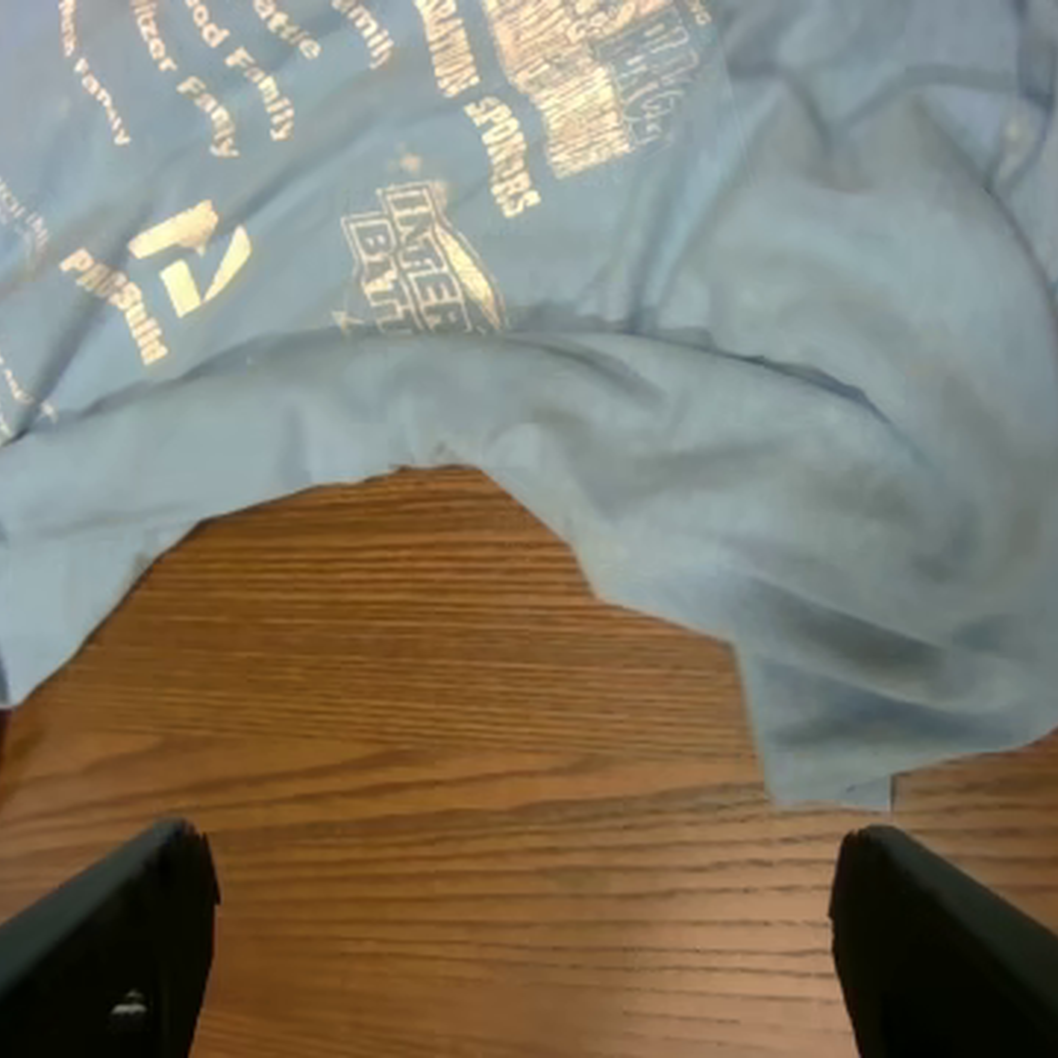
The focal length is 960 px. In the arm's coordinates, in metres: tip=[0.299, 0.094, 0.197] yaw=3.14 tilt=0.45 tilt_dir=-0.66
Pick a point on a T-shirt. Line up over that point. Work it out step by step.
T-shirt: pixel (113, 265)
Where the gripper would land: (754, 558)
Gap right in the image ≈ -0.245 m
Gap up in the image ≈ 0.089 m
Image right, in the arm's axes = (cos(yaw), sin(yaw)) = (cos(3.14), sin(3.14)) = (-1.000, 0.002)
Image up, in the arm's axes = (-sin(yaw), cos(yaw)) = (-0.002, -1.000)
Move = gap right × image right + gap up × image up = -0.245 × (-1.000, 0.002) + 0.089 × (-0.002, -1.000) = (0.245, -0.089) m
New position = tip + move = (0.299, 0.094) + (0.245, -0.089) = (0.544, 0.005) m
Distance to move = √(0.245² + (-0.089)²) = 0.261 m
Lined up before moving (within 0.02 m)? 0.261 ≥ 0.02, so no
